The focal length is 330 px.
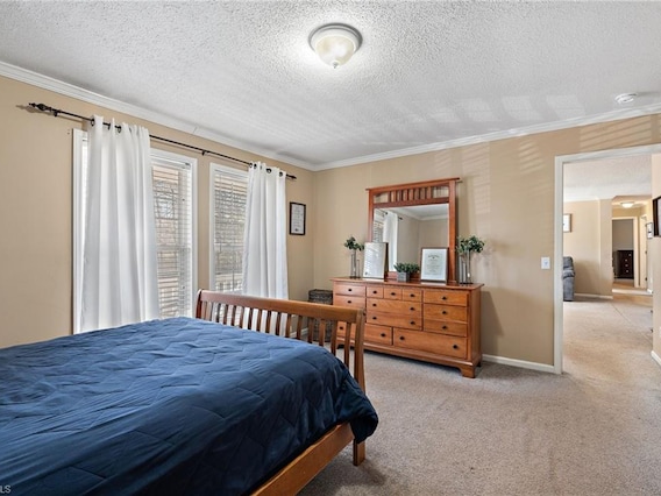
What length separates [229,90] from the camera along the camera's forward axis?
2.68 meters

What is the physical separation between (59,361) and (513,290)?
12.4 ft

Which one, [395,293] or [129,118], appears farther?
[395,293]

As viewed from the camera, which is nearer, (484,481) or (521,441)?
(484,481)

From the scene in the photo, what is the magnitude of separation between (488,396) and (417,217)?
2.11 m

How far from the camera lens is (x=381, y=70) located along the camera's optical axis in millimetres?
2346

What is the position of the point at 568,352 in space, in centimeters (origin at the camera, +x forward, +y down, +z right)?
(395, 125, 285)

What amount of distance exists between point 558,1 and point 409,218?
8.72 ft

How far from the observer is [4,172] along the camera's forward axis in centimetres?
231

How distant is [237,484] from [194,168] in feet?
10.0

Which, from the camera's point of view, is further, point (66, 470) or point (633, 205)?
point (633, 205)

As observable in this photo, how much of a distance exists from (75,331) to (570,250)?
10.2m

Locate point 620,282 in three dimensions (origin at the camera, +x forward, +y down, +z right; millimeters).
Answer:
(11373, 1185, 10023)

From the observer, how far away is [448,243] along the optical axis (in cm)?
385

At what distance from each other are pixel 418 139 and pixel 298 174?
179 centimetres

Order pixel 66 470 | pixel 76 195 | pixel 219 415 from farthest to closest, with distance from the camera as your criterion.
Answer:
pixel 76 195, pixel 219 415, pixel 66 470

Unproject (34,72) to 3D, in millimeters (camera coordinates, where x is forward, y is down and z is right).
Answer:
(2401, -1250, -2113)

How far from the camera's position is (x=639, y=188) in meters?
6.84

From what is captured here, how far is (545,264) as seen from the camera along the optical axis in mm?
3351

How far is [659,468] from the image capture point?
1.86 metres

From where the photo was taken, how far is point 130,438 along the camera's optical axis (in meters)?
1.00

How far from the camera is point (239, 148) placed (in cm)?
396

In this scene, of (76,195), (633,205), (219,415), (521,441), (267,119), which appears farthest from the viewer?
(633,205)
